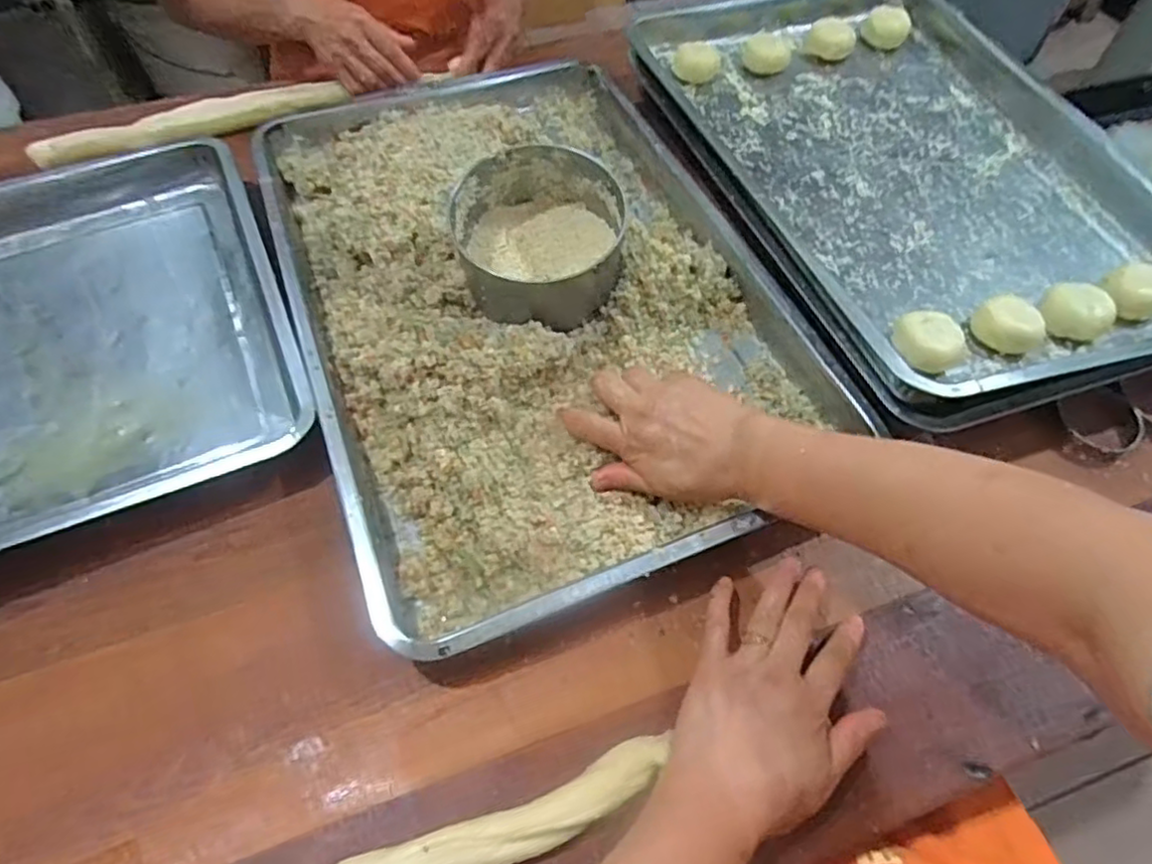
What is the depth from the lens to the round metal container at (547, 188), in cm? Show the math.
Edge pixels: (554, 145), (554, 330)
Physical size parallel to the image plane ≈ 15.5 cm
Size in pixels = 330 - 145 = 185 px
Focal length ≈ 670 px
Depth = focal length × physical size / size in pixels = 670 × 15.5 / 185 = 56.1 cm
